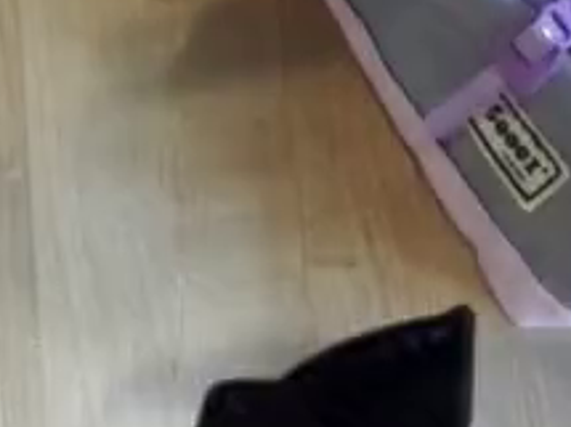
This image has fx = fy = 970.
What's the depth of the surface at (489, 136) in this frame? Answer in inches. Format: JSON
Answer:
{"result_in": 11.8}
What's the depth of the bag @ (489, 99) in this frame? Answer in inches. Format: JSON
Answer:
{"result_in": 11.6}
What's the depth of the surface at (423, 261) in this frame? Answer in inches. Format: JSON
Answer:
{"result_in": 13.6}
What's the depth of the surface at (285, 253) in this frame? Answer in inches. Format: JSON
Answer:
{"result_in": 13.9}
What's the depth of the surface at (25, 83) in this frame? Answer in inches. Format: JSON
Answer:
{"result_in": 14.9}
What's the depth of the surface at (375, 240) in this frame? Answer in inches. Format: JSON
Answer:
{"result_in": 13.7}
